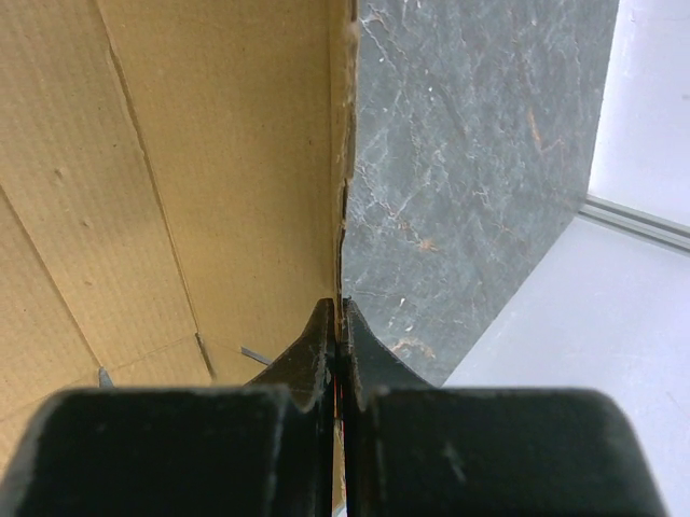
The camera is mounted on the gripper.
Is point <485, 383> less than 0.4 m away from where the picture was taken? Nope
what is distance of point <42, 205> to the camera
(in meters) 0.164 m
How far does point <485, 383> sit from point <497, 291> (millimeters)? 138 mm
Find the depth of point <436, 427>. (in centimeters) 3.2 cm
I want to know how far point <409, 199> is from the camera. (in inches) 12.9 in
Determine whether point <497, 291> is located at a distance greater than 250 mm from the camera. Yep
